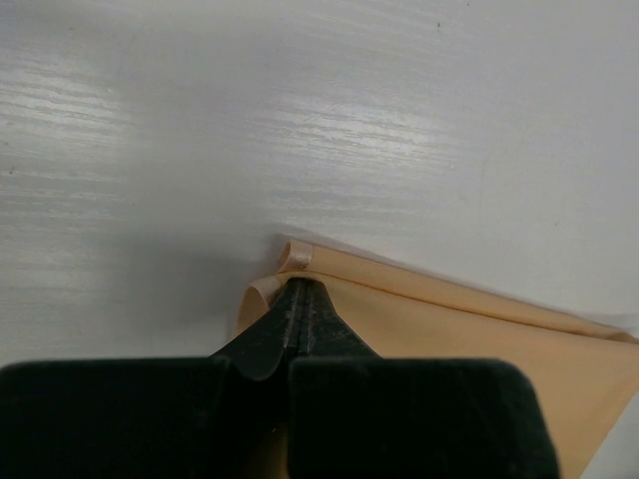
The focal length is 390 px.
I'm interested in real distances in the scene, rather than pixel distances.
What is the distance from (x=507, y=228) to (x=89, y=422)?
0.184m

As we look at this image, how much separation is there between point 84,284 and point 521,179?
0.179 metres

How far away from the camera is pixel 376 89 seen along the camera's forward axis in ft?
0.456

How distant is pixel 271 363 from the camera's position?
0.239 ft

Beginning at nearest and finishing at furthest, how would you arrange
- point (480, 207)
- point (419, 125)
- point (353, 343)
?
point (353, 343)
point (419, 125)
point (480, 207)

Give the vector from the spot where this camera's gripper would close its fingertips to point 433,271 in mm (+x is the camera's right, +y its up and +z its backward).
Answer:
(55, 4, -24)

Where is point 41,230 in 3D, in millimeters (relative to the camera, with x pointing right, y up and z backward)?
(-86, 5, -118)

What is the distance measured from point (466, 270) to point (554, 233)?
0.172ft

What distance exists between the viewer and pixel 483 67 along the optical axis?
5.91 inches

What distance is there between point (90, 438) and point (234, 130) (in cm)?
11.1

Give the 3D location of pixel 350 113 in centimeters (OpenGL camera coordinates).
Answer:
(1.0, 4.7, -13.9)

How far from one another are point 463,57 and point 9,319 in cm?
18.1

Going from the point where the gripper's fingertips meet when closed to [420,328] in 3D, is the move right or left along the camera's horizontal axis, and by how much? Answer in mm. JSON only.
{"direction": "right", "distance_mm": 51}

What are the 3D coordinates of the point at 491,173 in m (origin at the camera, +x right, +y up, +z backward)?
(0.073, 0.031, -0.167)

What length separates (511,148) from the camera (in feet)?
0.546

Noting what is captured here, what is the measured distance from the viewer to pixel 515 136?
6.51 inches

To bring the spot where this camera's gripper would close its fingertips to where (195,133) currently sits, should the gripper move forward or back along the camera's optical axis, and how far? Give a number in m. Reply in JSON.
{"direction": "back", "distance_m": 0.026}

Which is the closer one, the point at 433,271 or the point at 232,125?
the point at 232,125

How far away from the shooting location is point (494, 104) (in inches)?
6.18

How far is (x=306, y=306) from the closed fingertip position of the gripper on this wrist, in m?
0.037

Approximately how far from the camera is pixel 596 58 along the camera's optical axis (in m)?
0.166

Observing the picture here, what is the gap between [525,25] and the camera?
0.493 feet

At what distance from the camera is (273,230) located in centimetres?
14.3

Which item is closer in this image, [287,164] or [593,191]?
[287,164]

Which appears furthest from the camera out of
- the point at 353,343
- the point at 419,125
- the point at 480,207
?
the point at 480,207

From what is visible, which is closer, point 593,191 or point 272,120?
point 272,120
